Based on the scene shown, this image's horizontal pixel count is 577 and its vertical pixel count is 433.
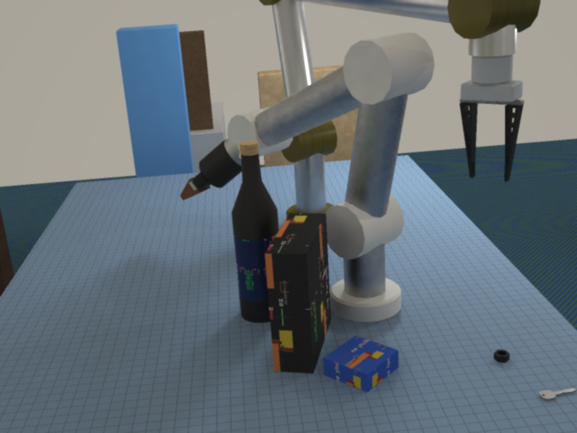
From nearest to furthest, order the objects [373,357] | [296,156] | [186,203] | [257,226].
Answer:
[373,357]
[257,226]
[296,156]
[186,203]

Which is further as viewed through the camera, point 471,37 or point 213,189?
point 213,189

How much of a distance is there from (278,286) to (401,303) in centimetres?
31.6

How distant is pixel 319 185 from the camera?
159.0 cm

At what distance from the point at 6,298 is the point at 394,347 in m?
0.75

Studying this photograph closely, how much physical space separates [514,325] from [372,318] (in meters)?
0.23

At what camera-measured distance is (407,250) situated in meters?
1.47

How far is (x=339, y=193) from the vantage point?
6.065 feet

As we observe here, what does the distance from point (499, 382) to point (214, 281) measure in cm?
58.8

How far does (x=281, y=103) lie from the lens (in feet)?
4.32

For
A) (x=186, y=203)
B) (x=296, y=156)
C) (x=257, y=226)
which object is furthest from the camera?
(x=186, y=203)

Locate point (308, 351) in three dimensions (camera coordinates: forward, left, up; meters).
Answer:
(1.043, -0.029, -0.195)

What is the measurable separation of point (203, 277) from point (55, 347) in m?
0.33

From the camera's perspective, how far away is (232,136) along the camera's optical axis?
146.1cm

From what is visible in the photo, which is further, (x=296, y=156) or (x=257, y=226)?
(x=296, y=156)

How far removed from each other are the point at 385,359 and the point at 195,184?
646mm

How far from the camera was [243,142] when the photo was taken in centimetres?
115.1

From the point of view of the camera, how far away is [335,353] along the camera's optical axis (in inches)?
41.16

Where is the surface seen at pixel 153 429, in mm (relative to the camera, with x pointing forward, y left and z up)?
(951, 177, -281)

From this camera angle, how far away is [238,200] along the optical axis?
1165 mm

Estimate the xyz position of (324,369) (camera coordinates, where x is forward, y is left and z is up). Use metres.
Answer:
(1.044, -0.053, -0.222)

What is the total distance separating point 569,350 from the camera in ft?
3.52

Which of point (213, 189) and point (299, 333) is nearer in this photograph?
point (299, 333)
